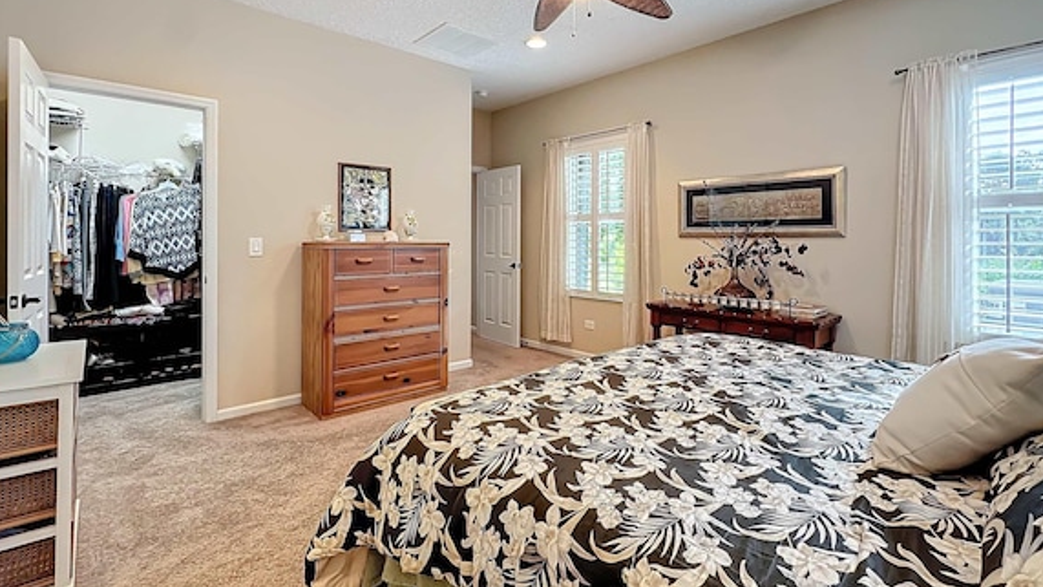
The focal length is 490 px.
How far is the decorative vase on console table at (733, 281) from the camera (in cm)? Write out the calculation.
Opposite edges: (714, 293), (755, 293)
True size ≈ 30.7 cm
Size in pixels = 755 - 714 = 41 px
Depth = focal length * true size / size in pixels = 490 * 30.7 / 41 = 366.9 cm
